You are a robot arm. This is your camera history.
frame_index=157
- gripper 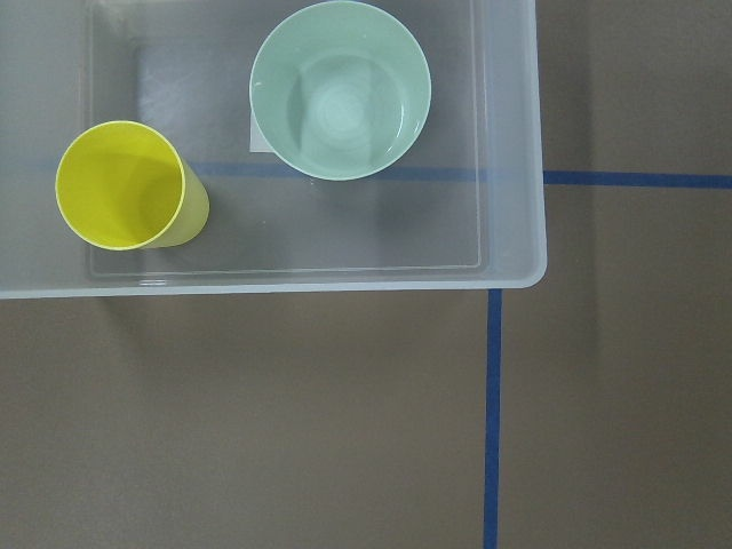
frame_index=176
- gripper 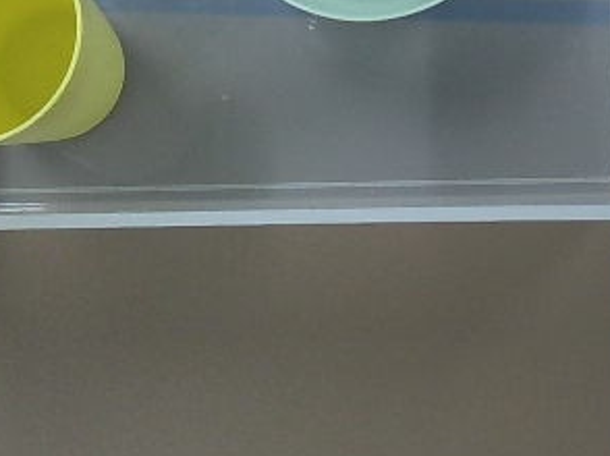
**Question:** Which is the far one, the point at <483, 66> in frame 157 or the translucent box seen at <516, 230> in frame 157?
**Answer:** the point at <483, 66> in frame 157

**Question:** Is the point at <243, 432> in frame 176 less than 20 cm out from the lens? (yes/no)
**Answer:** no

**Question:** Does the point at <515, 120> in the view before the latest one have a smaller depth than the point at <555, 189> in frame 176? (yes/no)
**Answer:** yes

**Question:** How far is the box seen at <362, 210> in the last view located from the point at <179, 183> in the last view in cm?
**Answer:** 12.2 cm

